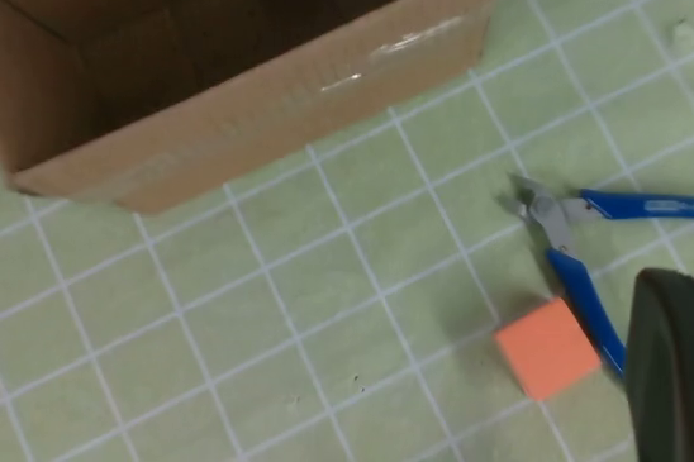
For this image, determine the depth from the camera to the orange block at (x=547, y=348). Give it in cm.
~35.7 cm

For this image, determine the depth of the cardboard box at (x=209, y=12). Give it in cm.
~42.2 cm

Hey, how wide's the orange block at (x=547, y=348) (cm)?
~3.6 cm

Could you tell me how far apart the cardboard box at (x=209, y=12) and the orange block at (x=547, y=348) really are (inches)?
~9.9 in

